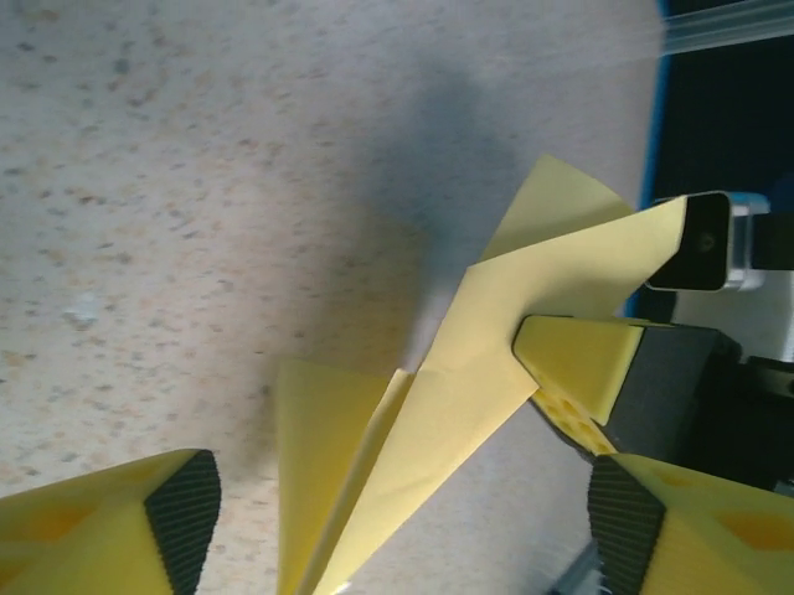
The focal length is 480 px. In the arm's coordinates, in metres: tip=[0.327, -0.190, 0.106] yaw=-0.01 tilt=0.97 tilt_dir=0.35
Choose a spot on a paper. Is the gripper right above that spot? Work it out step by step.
Paper: pixel (568, 253)
Spot straight below the gripper: (152, 371)
Gap right in the picture ≈ 0.109 m
Gap up in the picture ≈ 0.035 m
Picture right, in the arm's axes = (cos(yaw), sin(yaw)) = (cos(-0.01), sin(-0.01)) = (1.000, -0.010)
Picture up, in the arm's axes = (-sin(yaw), cos(yaw)) = (0.010, 1.000)
Move = gap right × picture right + gap up × picture up = 0.109 × (1.000, -0.010) + 0.035 × (0.010, 1.000) = (0.109, 0.034) m
Goal = tip + move = (0.327, -0.190) + (0.109, 0.034) = (0.436, -0.156) m
Length of the move = √(0.109² + 0.034²) = 0.114 m
Lined up (within 0.02 m)? 0.114 ≥ 0.02, so no
